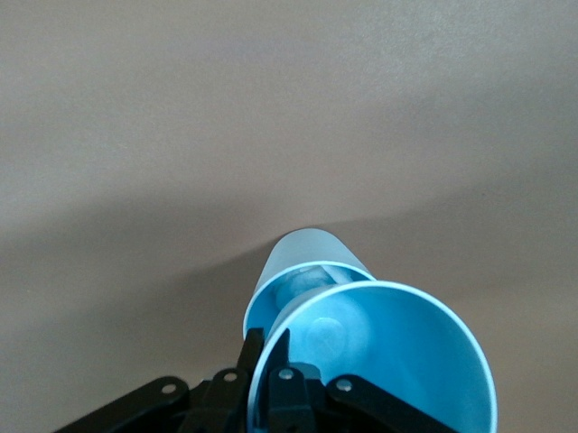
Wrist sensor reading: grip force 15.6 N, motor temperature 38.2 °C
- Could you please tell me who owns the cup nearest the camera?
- The photo can't show that.
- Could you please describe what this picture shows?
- A black robotic gripper is at the bottom of the view with two light blue cups, against a plain greyish-beige surface with soft shadows.
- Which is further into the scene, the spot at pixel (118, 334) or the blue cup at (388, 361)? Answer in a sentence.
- It's the spot at pixel (118, 334).
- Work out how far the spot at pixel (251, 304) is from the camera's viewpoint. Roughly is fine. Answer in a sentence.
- The depth is 18 centimetres.
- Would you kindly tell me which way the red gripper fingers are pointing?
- The gripper fingers are black, not red.
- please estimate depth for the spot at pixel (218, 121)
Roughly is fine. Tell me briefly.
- 22 centimetres from the camera.
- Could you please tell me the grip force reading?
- 15.6 N
